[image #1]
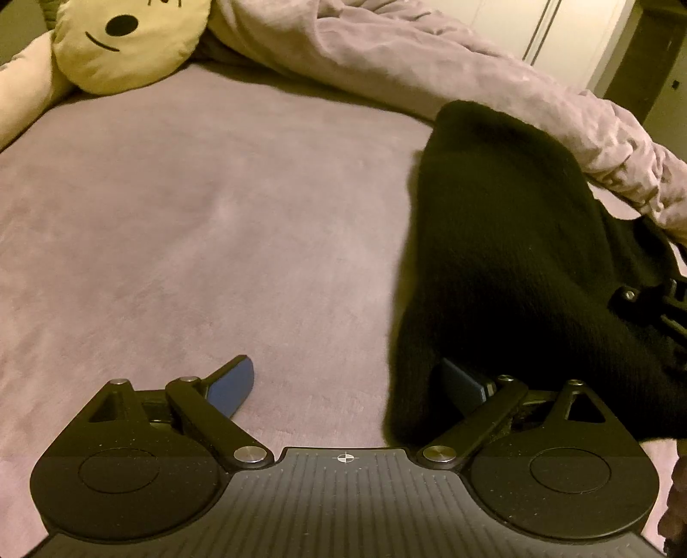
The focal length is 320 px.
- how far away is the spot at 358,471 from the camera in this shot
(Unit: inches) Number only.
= 2.2
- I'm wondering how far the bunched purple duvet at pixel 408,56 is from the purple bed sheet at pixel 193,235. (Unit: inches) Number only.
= 13.7
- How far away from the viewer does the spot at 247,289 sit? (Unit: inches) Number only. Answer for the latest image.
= 6.8
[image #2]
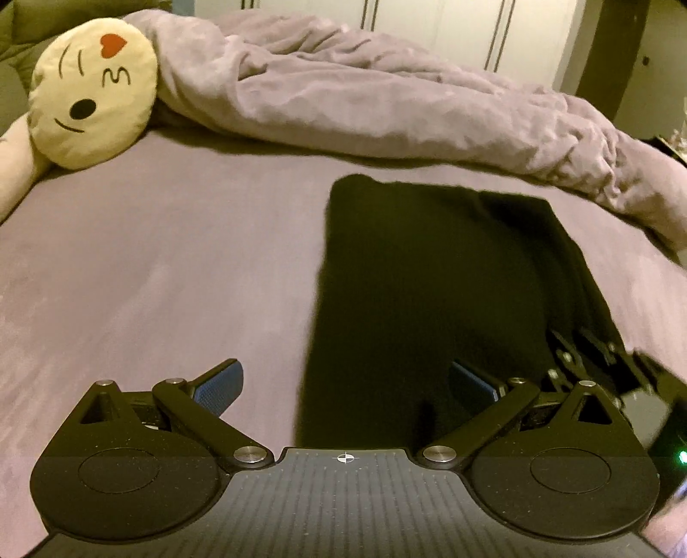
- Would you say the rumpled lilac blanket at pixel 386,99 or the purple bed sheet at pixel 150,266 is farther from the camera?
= rumpled lilac blanket
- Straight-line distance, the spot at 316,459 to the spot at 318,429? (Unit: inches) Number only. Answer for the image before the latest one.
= 3.1
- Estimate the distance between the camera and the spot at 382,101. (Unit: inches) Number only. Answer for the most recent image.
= 16.5
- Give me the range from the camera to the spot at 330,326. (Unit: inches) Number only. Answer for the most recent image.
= 7.8
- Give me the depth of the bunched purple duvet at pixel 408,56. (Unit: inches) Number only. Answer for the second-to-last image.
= 13.0
